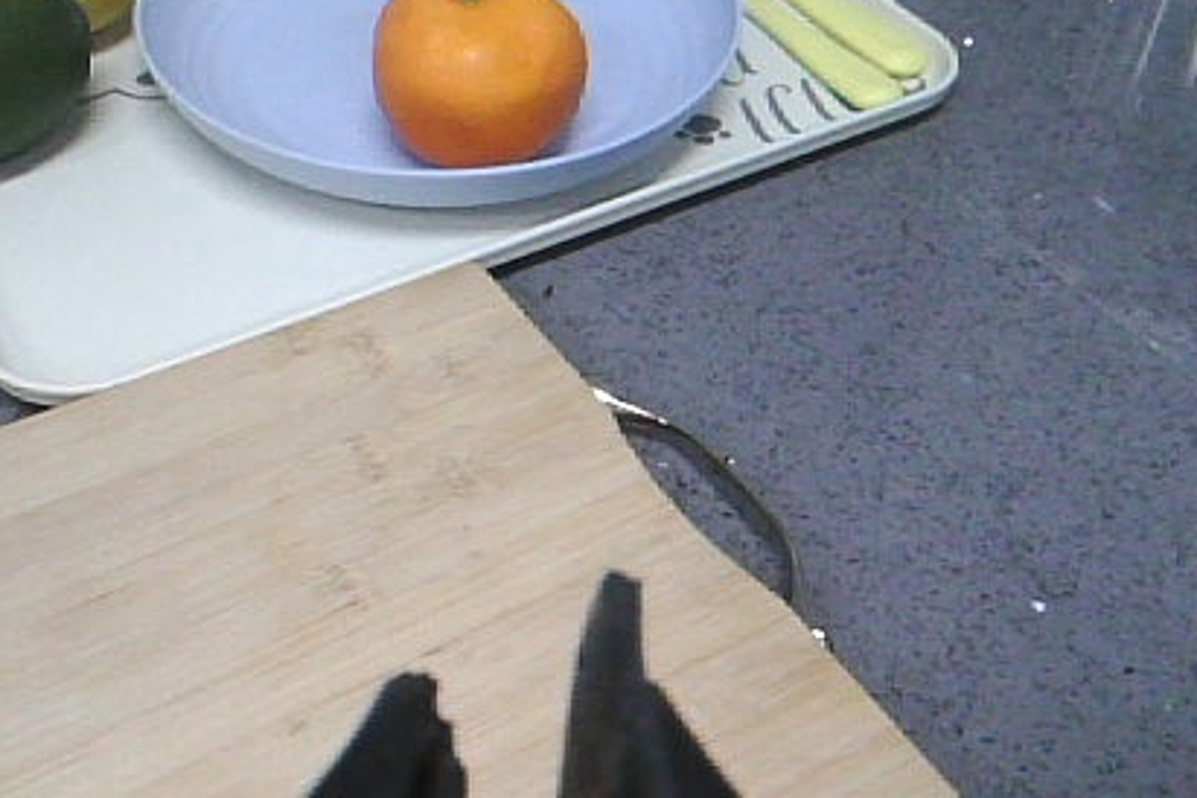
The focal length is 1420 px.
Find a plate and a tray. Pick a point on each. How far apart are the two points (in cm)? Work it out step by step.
Plate: at (269, 24), depth: about 58.3 cm
Tray: at (767, 106), depth: about 54.2 cm
Gap in the image plane: about 20.1 cm
Depth gap = 58.3 - 54.2 = 4.1 cm
Total distance = sqrt(gap in the image plane^2 + depth gap^2) = sqrt(20.1^2 + 4.1^2) = 20.5 cm
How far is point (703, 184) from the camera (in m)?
0.503
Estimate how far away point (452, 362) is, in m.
0.430
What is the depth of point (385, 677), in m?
0.352
